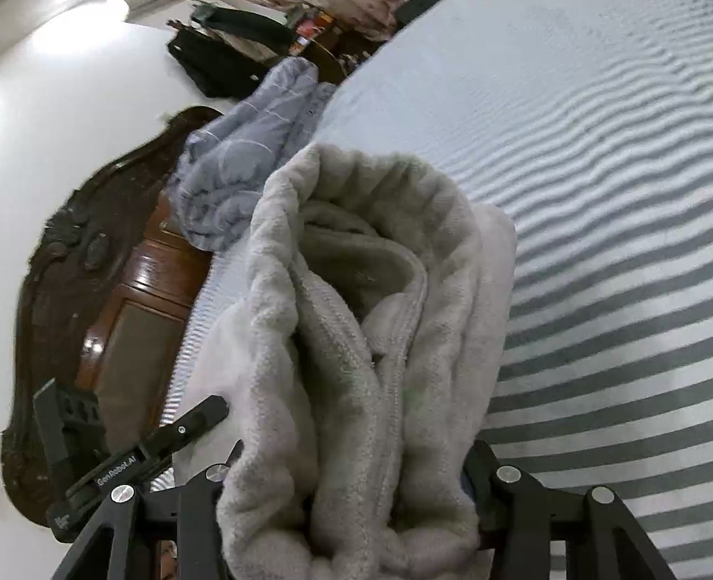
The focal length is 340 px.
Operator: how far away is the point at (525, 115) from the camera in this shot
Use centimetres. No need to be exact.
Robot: 22 centimetres
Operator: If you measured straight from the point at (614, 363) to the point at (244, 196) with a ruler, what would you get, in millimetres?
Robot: 943 millimetres
